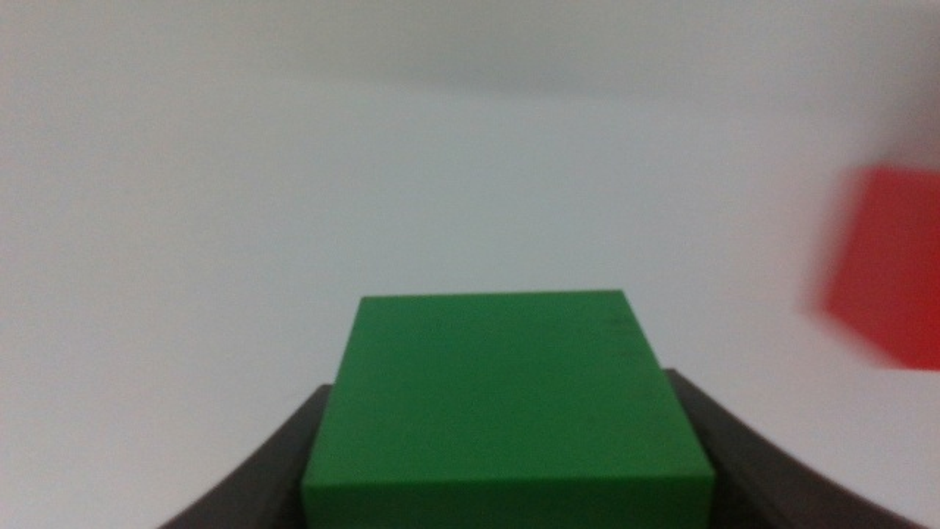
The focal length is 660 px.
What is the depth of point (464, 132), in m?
0.21
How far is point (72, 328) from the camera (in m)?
0.23
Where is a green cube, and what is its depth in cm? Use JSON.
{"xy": [507, 390], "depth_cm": 9.5}
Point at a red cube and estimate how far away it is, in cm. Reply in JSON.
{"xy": [886, 265], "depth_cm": 19.1}
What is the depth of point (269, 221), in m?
0.22
